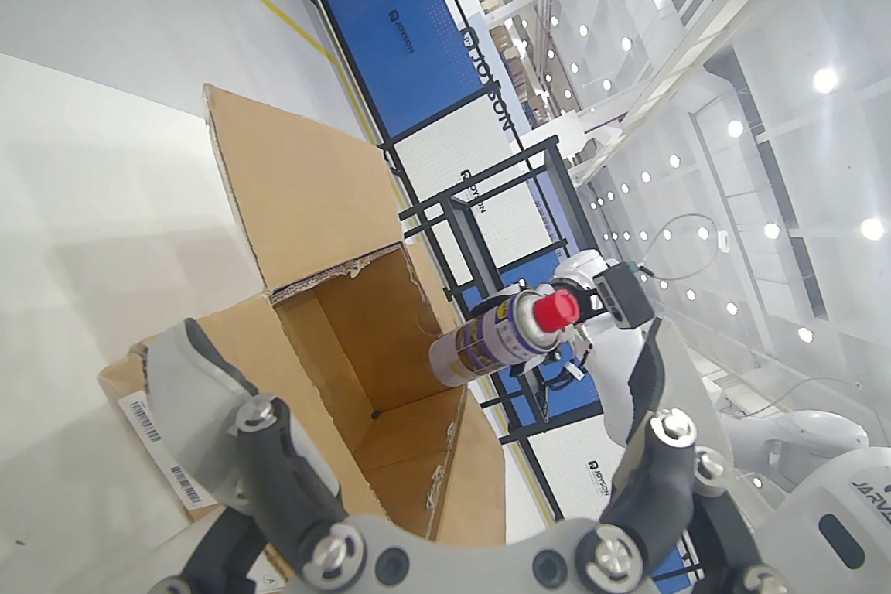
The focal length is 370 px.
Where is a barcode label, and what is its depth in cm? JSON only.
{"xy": [135, 408], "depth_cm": 25.0}
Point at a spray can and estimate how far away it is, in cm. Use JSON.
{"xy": [524, 326], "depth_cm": 34.9}
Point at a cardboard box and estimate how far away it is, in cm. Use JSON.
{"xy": [349, 315], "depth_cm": 53.9}
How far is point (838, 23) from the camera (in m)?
2.980
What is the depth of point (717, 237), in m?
5.202
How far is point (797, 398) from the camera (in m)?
4.666
